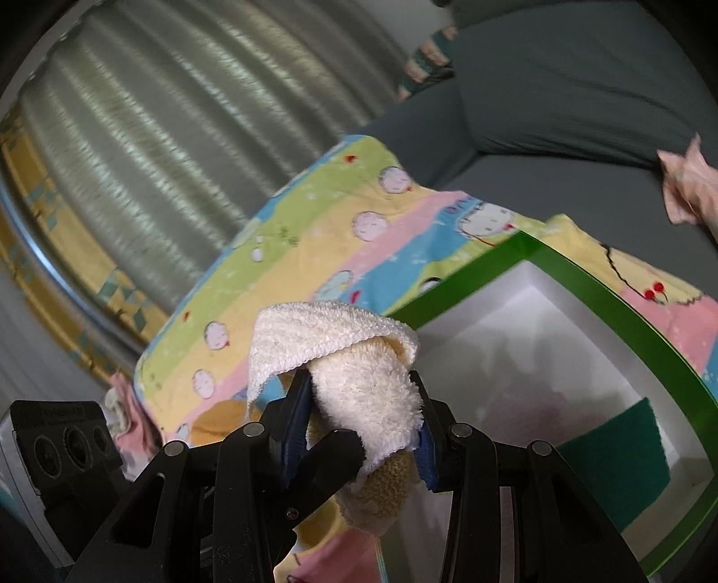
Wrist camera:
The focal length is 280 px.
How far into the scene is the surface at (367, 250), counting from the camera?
about 55.5 cm
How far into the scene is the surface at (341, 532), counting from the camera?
about 19.6 cm
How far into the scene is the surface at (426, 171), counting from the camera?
about 59.6 cm
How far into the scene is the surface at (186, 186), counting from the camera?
about 80.6 cm
